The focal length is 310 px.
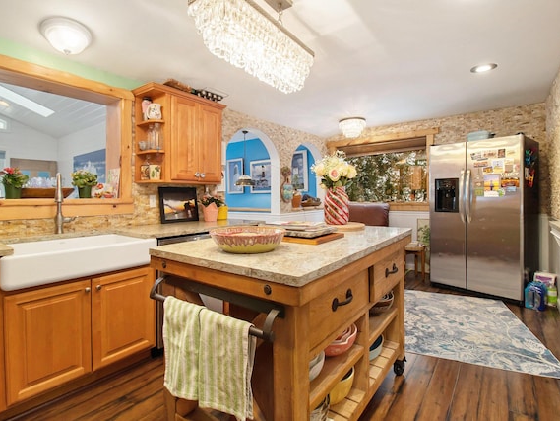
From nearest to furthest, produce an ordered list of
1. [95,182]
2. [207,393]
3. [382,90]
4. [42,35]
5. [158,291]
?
[207,393] → [158,291] → [42,35] → [95,182] → [382,90]

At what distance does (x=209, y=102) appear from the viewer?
317 cm

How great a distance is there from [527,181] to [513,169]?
23 cm

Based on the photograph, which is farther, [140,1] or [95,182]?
[95,182]

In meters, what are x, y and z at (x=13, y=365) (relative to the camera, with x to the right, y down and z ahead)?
(-1.46, 0.84, 1.65)

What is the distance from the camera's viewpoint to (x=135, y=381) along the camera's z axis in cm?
206

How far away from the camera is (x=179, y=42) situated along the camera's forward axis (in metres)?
2.31

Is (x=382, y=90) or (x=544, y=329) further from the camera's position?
(x=382, y=90)

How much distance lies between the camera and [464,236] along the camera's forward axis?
12.5ft

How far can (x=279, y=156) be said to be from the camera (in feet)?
16.0

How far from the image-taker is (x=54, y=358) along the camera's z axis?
179 centimetres

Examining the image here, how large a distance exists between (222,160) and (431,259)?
2.99 metres

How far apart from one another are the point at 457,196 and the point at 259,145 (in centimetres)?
408

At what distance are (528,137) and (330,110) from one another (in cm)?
249

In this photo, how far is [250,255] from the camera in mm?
1228

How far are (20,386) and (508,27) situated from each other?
12.6 ft

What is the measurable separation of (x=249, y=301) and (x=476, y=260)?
142 inches

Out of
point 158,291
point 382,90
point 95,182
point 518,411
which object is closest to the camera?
point 158,291

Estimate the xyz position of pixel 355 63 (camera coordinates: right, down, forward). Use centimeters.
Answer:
(66, -129, 272)

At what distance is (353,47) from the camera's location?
2441 millimetres

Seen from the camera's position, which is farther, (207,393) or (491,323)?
(491,323)

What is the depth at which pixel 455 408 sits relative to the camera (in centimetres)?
178

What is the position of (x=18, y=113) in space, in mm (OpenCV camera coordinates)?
(-4523, -1666, 5225)
